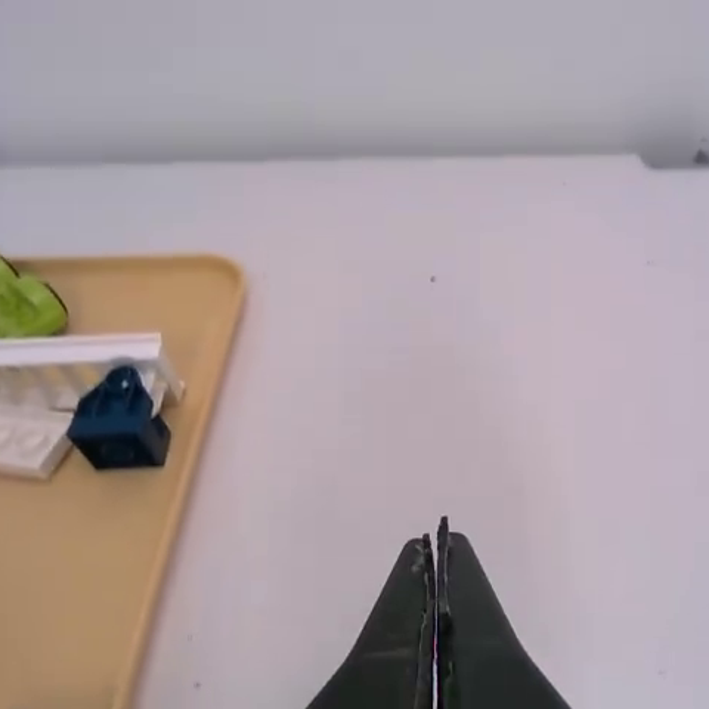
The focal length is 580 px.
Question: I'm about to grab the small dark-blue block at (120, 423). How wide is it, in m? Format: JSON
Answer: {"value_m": 0.035}

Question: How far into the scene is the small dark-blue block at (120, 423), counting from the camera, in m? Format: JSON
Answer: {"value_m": 0.250}

